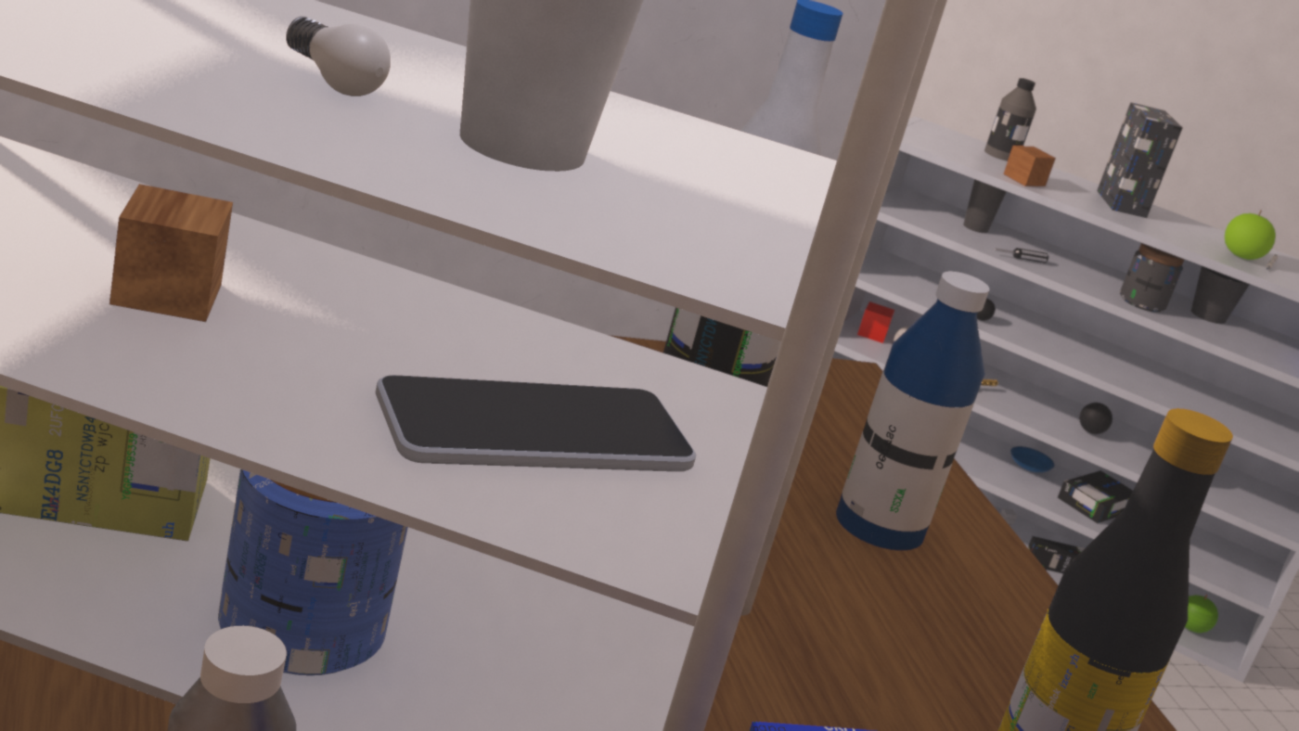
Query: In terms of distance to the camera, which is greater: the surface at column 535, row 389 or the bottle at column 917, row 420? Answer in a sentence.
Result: The farther one is the bottle at column 917, row 420.
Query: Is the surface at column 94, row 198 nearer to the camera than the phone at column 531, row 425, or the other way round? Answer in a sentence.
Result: The phone at column 531, row 425 is the nearer one.
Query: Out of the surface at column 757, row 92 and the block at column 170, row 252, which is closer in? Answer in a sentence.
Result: That would be the block at column 170, row 252.
